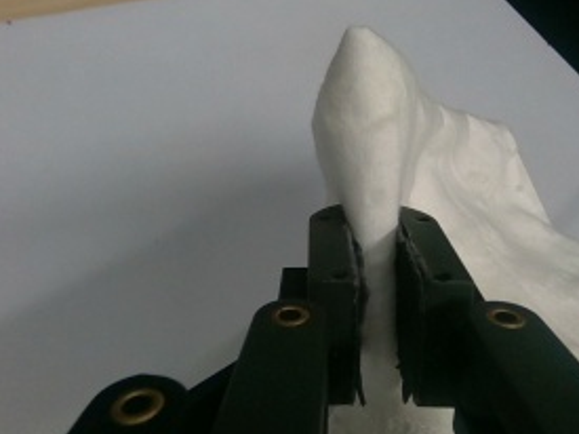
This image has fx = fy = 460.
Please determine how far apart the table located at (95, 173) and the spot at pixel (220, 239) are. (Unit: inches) roughly 2.3 in
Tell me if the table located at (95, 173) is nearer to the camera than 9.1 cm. no
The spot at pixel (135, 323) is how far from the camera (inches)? roughly 6.8 in
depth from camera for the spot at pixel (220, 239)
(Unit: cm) roughly 20.0 cm
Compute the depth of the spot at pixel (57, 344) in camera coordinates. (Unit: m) roughly 0.162 m
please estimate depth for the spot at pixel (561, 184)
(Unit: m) roughly 0.303 m
